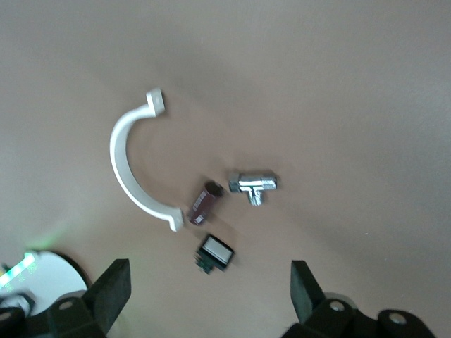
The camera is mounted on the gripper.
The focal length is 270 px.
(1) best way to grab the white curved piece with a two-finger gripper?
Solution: Pinch across the narrow band, mid-arc
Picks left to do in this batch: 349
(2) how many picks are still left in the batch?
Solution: There are 349 picks left in the batch.
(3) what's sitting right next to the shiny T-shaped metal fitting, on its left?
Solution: A small dark reddish-brown cylinder with a black end is just left of the metal fitting.
(4) alignment move for the white clamp seen at (122, 165)?
Solution: Needs 146 millimetres to the left and 50 millimetres up to point at the white clamp seen at (122, 165).
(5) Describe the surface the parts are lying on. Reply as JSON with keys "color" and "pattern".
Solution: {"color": "greyish beige", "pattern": "plain"}
